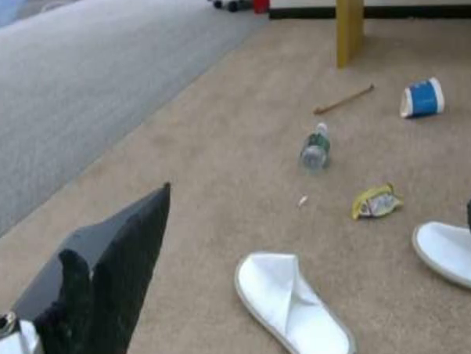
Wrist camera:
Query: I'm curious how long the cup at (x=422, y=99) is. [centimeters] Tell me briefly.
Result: Physically, the cup at (x=422, y=99) is about 12.2cm in length.
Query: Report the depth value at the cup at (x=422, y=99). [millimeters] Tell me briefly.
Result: The cup at (x=422, y=99) appears at a camera distance of 1066mm.
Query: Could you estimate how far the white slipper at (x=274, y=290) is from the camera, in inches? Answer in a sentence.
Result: The white slipper at (x=274, y=290) has a depth from the camera of 24.9in.
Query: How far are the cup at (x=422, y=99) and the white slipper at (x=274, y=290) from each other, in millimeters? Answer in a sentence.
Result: A straight line from the cup at (x=422, y=99) to the white slipper at (x=274, y=290) would be 676mm long.
